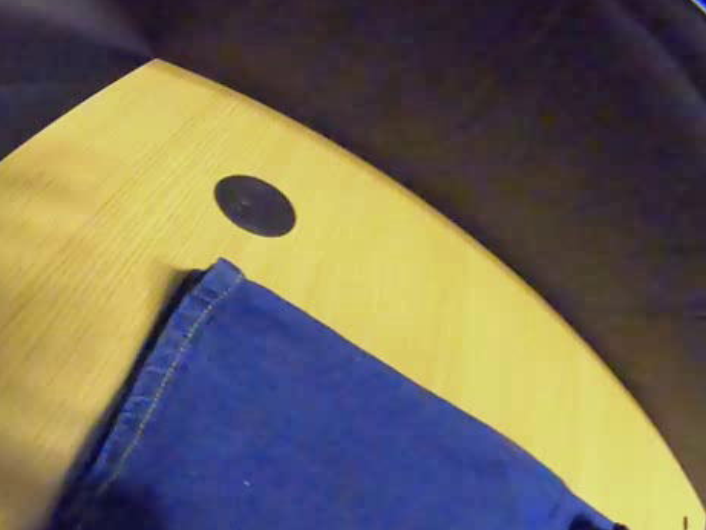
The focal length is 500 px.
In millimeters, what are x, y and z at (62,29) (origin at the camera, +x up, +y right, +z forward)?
(211, -175, 278)

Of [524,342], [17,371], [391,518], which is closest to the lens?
[17,371]

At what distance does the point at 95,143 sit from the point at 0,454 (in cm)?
20.6

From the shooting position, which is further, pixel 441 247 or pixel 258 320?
pixel 441 247

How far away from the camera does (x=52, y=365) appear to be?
0.165 m

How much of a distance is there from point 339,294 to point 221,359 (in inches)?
3.81

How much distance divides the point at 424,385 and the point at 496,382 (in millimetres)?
81

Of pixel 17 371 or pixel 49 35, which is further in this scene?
pixel 49 35

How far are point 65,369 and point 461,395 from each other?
0.241m

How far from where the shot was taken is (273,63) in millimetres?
327

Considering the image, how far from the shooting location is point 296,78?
13.20 inches

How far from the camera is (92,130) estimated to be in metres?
0.260

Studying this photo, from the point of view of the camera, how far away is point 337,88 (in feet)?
1.094

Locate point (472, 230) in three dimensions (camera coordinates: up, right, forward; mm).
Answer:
(37, 105, 417)

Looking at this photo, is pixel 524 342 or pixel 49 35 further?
pixel 524 342

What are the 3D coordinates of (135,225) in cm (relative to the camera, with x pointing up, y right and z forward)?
(2.6, -10.8, 23.3)

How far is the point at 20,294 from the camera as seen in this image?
0.174m

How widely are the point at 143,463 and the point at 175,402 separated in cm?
3.4

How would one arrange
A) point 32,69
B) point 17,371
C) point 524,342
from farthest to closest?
point 524,342
point 32,69
point 17,371

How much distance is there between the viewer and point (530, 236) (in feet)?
1.266

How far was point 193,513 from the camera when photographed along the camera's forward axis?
162 millimetres

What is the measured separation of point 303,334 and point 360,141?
0.199 meters

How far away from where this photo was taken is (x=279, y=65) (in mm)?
327
